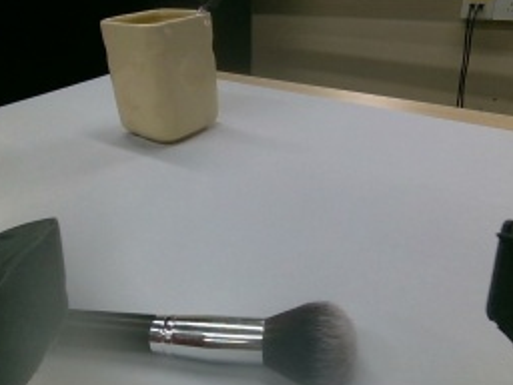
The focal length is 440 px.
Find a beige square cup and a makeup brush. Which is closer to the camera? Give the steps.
Beige square cup: pixel (157, 41), depth ≈ 36.4 cm
Makeup brush: pixel (299, 341), depth ≈ 17.3 cm
Compare the depths: 17.3 < 36.4
Closer to the camera: makeup brush
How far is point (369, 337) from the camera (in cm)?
20.0
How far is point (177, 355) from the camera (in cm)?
19.6
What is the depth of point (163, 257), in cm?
26.4
